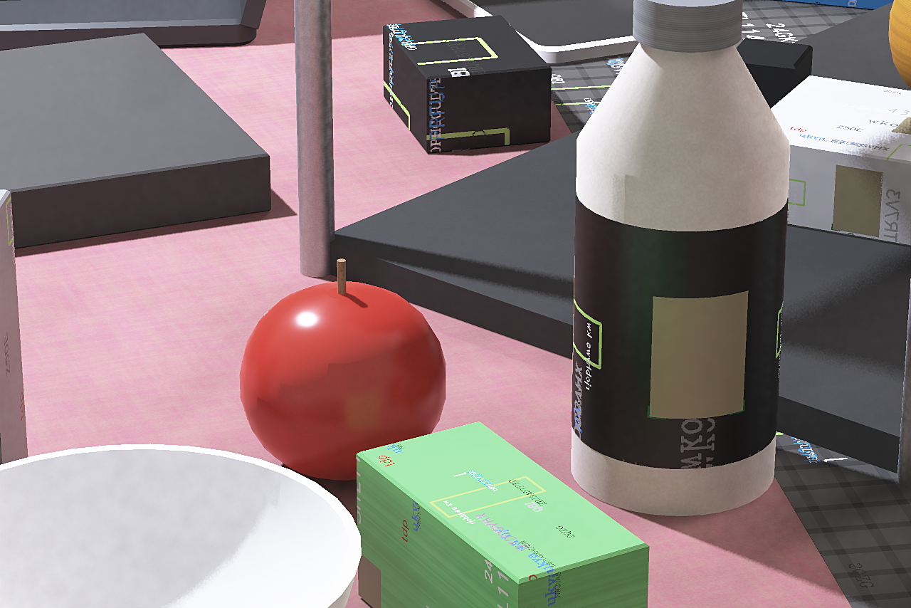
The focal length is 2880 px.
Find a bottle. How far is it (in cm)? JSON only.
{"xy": [679, 272], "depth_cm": 79.1}
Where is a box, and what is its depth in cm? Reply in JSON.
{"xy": [467, 84], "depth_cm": 108.5}
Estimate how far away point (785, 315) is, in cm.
92.2
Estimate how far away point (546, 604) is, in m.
0.703
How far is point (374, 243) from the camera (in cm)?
97.8
